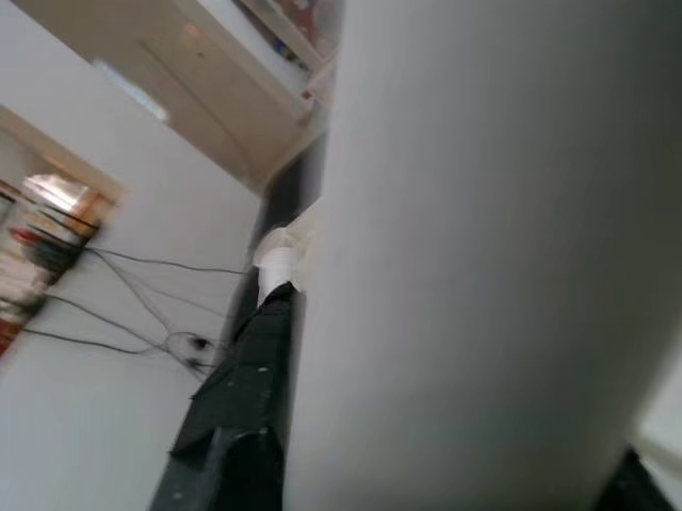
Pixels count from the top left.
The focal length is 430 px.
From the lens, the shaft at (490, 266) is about 1.9 in away.
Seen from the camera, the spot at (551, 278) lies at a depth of 1.9 in.
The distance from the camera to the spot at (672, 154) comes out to 1.7 in.
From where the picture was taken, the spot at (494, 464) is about 2.3 in away.
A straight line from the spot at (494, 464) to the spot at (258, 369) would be 1.5 in long.
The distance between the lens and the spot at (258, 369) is 2.7 in.
